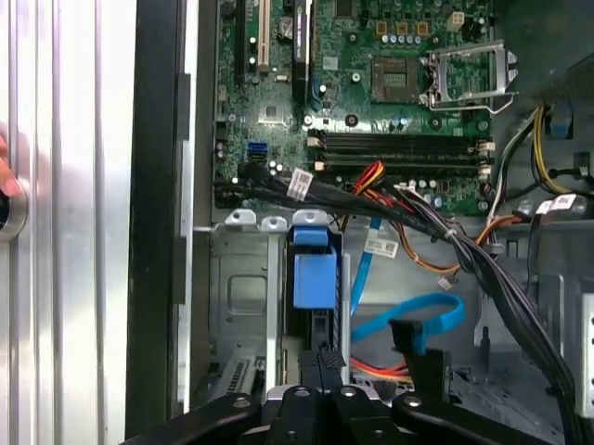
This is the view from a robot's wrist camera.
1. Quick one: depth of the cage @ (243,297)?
33.3 centimeters
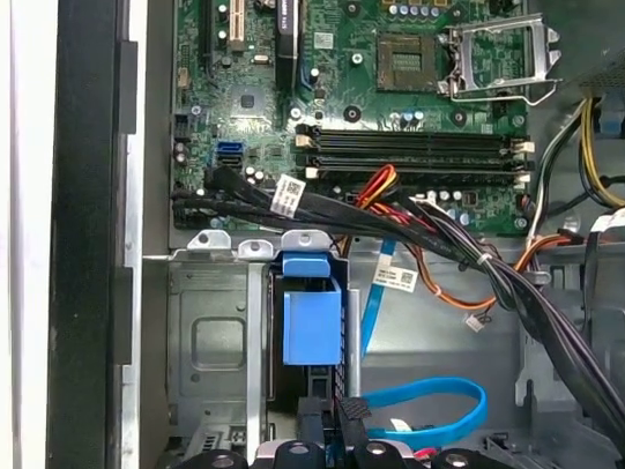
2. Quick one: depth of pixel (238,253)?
16.3 centimeters
